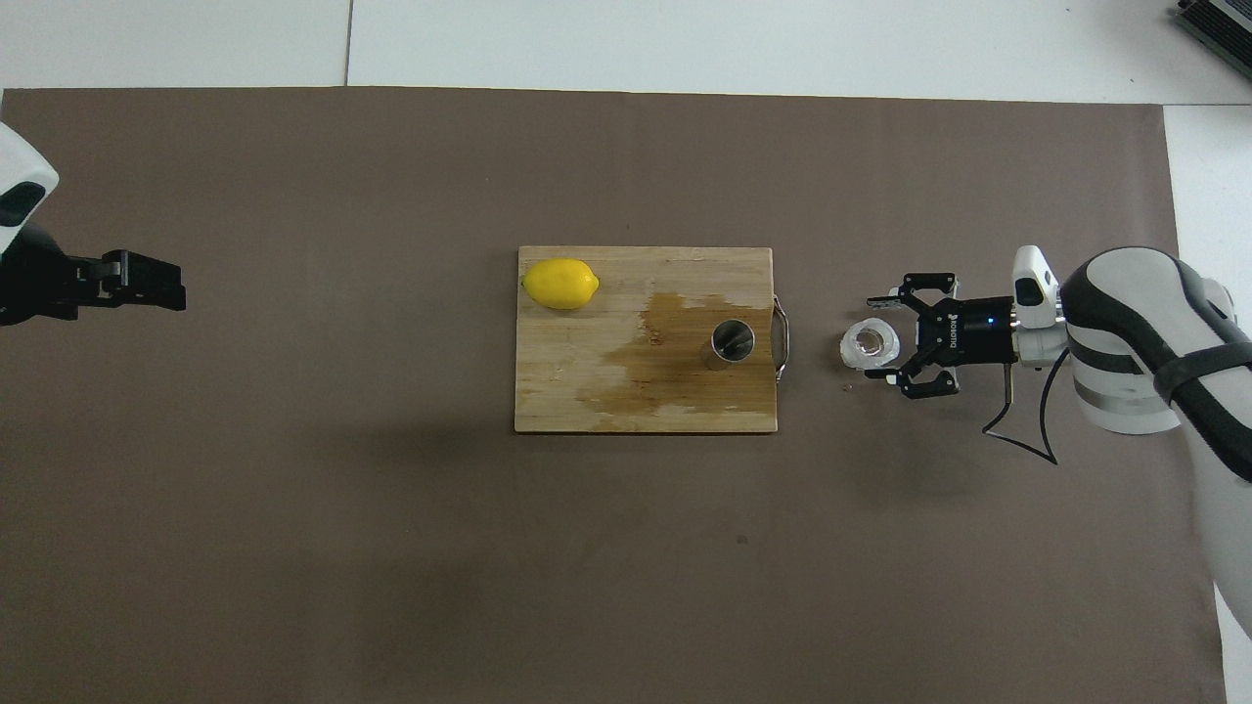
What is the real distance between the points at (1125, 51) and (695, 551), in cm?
92.7
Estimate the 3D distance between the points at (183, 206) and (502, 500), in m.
0.581
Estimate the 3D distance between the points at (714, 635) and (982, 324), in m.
0.485
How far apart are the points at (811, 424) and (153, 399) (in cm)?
84.6
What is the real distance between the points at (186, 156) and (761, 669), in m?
1.020
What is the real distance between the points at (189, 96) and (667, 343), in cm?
74.5
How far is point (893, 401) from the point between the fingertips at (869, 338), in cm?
9.6
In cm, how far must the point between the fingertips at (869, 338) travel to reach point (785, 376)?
11.4
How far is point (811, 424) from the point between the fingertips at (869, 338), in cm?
13.2
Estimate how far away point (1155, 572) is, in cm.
85.0
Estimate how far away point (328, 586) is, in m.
0.825
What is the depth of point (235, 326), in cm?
88.4
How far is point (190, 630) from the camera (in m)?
0.817
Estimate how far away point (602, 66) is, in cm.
93.8
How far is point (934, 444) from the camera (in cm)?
86.6
